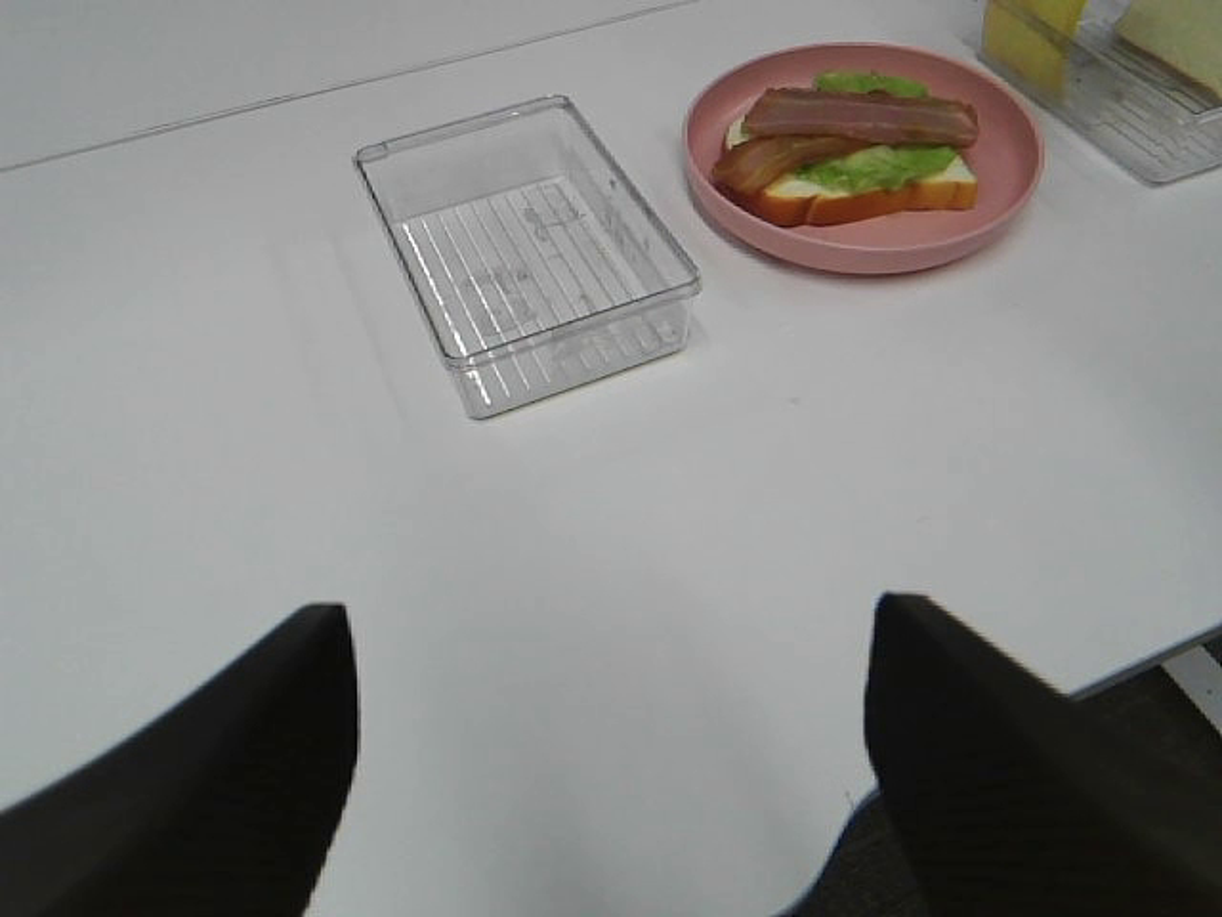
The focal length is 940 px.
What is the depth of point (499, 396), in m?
0.47
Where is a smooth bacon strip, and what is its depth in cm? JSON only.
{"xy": [863, 115], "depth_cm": 54.6}
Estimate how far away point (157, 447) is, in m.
0.47
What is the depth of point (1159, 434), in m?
0.45
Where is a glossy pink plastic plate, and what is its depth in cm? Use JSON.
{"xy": [898, 243], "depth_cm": 53.8}
